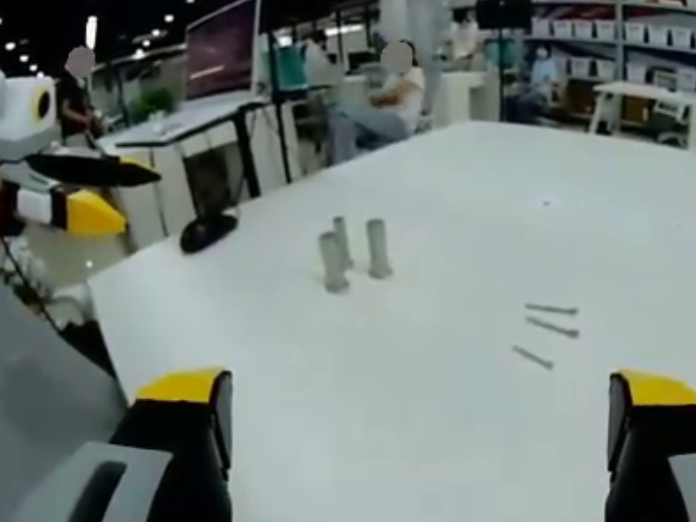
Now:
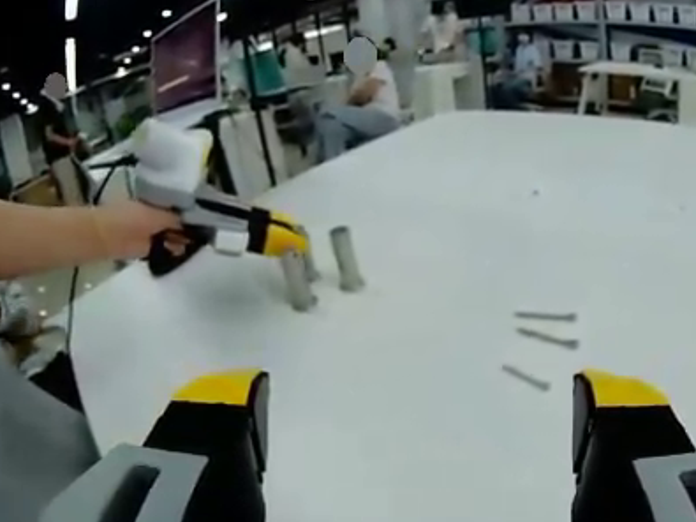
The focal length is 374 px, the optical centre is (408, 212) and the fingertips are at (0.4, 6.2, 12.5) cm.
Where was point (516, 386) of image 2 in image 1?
[525, 365]
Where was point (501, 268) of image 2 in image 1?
[514, 267]
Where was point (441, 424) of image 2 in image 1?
[460, 392]
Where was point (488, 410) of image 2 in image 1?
[501, 382]
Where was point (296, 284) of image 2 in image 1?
[332, 269]
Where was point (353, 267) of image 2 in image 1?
[383, 256]
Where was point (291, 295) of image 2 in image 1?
[326, 278]
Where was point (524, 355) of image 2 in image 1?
[531, 339]
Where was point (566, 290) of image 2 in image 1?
[571, 288]
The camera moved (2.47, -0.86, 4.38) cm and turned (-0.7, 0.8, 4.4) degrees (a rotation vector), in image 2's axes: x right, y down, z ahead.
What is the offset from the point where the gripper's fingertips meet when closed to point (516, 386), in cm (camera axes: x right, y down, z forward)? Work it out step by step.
Same point in image 1: (525, 365)
Lens distortion: too large to triangulate
Depth ≈ 23.2 cm
Right of the camera ≈ 7.5 cm
Down from the camera ≈ 12.1 cm
Offset = (right, down, depth) − fingertips = (7.5, 12.1, 23.2) − (0.4, 6.2, 12.5) = (7.1, 5.9, 10.7) cm
Between the fingers? no
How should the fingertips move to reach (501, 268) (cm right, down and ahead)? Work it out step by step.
Same point in image 1: (514, 267)
Lens distortion: small
Corrected for the turn = (514, 267) rotated by (0.7, -0.8, -4.4) degrees = (512, 254)
Shift in y = 254 − 268 = -14 px
Pixels from centre = 254 − 212 = 42 px
Depth = (focal length × move down − pixels from centre × move ahead) ÷ shift = (374 × (-0.86) − 42 × 4.38) ÷ (-14) = (-321.64 − 183.96) ÷ (-14) = -505.6 ÷ (-14) = 36.1 cm
Right of the camera ≈ 9.2 cm
Down from the camera ≈ 5.7 cm
Offset = (right, down, depth) − fingertips = (9.2, 5.7, 36.1) − (0.4, 6.2, 12.5) = (8.8, -0.5, 23.6) cm
Between the fingers? no
